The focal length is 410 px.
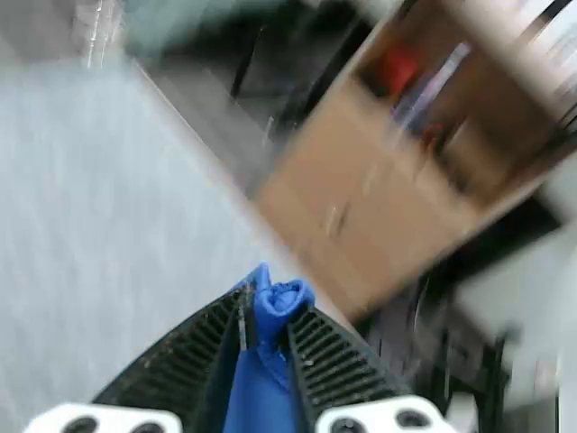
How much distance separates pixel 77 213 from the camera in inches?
16.09

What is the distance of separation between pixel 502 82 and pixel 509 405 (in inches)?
42.40

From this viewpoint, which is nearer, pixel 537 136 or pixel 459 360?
pixel 537 136

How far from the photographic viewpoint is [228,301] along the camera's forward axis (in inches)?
4.55

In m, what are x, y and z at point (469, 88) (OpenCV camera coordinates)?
(0.521, -0.338, 1.128)

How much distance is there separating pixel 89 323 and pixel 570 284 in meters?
1.627

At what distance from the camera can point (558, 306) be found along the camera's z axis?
1.501 metres

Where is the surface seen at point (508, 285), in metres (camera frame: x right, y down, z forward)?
(0.903, 0.287, 1.623)

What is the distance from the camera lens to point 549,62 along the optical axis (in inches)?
38.87

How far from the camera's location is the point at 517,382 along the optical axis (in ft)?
4.808

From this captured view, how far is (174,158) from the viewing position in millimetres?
506

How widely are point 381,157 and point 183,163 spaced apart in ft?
2.482

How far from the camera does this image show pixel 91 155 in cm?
45.0

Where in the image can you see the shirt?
(275, 301)

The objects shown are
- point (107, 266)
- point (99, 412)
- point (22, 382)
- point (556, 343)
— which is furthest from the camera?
point (556, 343)

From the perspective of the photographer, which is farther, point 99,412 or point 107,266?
point 107,266

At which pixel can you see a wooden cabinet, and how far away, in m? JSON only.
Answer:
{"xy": [398, 171], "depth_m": 1.130}

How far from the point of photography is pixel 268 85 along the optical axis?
200.7cm

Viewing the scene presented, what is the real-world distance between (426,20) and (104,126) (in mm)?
960
